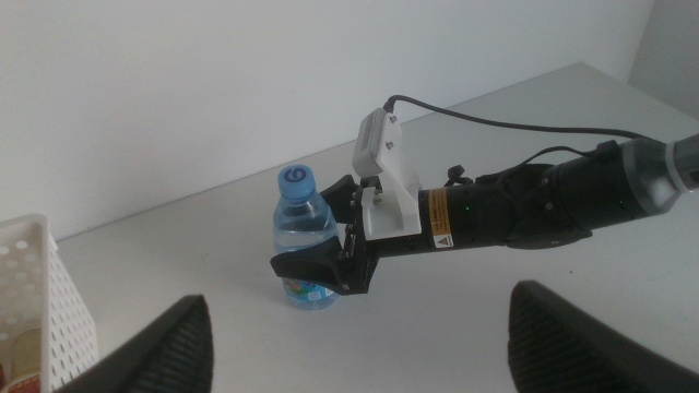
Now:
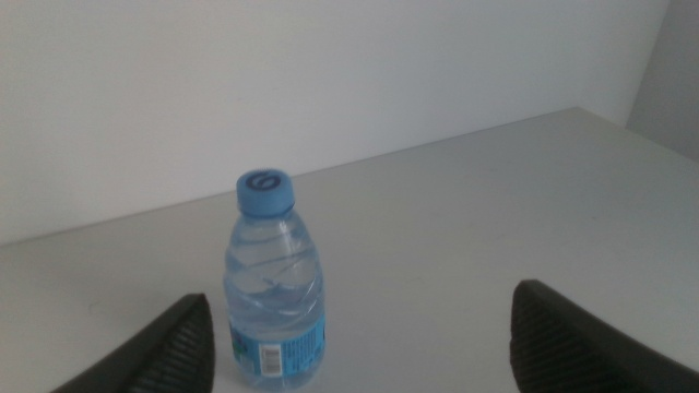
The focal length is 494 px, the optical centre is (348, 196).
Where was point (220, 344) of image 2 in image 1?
[271, 279]
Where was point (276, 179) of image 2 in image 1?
[303, 173]
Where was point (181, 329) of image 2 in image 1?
on the gripper
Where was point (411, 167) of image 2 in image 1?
[419, 131]
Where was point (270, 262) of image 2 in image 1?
[302, 228]
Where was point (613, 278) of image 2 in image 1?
hidden
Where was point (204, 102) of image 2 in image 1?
[247, 93]
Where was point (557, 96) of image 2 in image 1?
[556, 56]
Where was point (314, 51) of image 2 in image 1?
[332, 45]
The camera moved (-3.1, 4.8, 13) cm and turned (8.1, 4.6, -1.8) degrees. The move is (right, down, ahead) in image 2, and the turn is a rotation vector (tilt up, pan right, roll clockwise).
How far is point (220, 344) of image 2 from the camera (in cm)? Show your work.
Same point in image 1: (271, 279)
Lens distortion: small
With the camera's turn undone = (271, 279) rotated by (-8.1, -4.6, 1.8) degrees = (222, 352)
Parallax in y = 352 − 344 = 8 px, too small to triangulate
Depth by eye ≈ 38.5 cm
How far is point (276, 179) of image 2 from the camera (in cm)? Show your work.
Same point in image 1: (303, 173)
Lens distortion: small
With the camera's turn undone = (303, 173) rotated by (-8.1, -4.6, 1.8) degrees = (262, 241)
Parallax in y = 241 − 179 = 62 px
Pixels from centre = 241 − 196 = 45 px
Depth = (focal length × move down − pixels from centre × move ahead) ÷ parallax = (494 × 4.8 − 45 × 13) ÷ 62 = (2371.2 − 585) ÷ 62 = 1786.2 ÷ 62 = 28.8 cm
